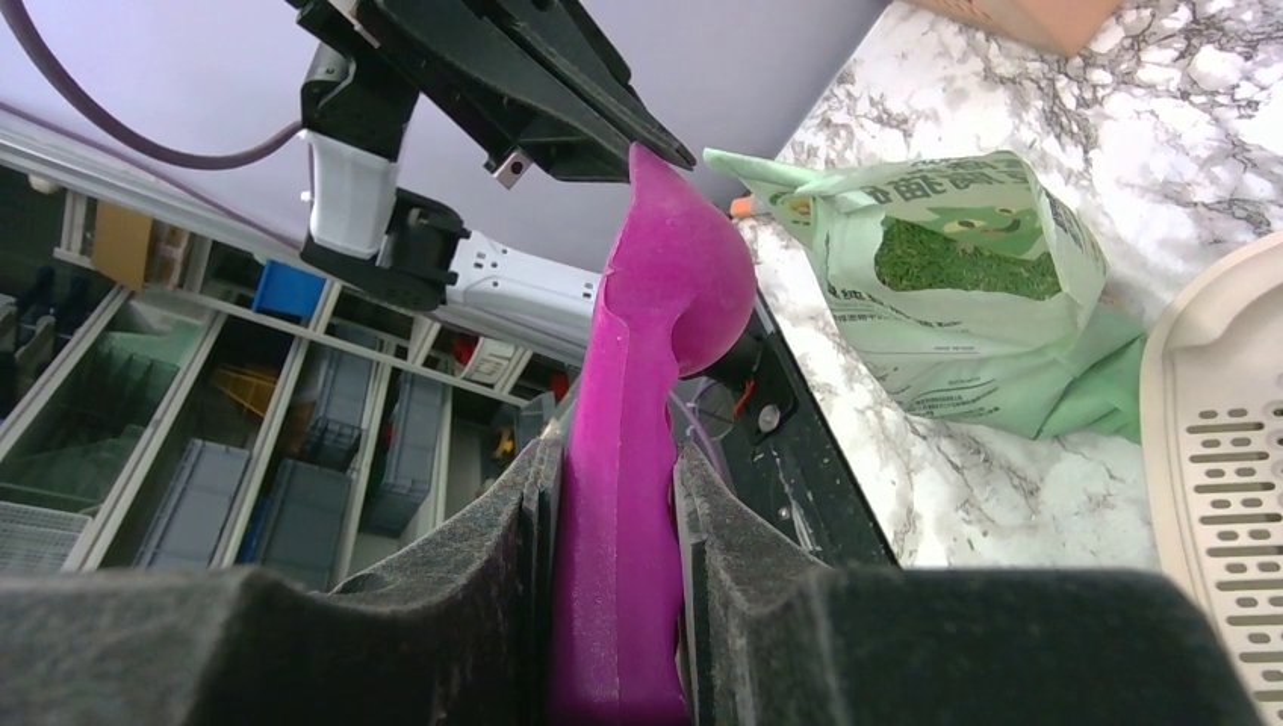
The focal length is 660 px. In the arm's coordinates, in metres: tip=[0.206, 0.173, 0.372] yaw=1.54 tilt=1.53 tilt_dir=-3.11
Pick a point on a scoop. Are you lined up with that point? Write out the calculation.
Scoop: pixel (675, 295)
Where the gripper would land if lowered straight down: (1254, 654)
Offset right in the image ≈ 0.011 m (measured parallel to the ground, though from here the point appears left of the landing spot)
Offset up in the image ≈ 0.043 m
Image right, in the arm's axes = (cos(yaw), sin(yaw)) = (cos(1.54), sin(1.54)) = (0.031, 1.000)
Image up, in the arm's axes = (-sin(yaw), cos(yaw)) = (-1.000, 0.031)
Move = offset right × image right + offset up × image up = 0.011 × (0.031, 1.000) + 0.043 × (-1.000, 0.031) = (-0.043, 0.012) m
Goal = tip + move = (0.206, 0.173) + (-0.043, 0.012) = (0.163, 0.185) m
Length of the move = √((-0.043)² + 0.012²) = 0.045 m
Lined up (within 0.02 m)? 0.045 ≥ 0.02, so no
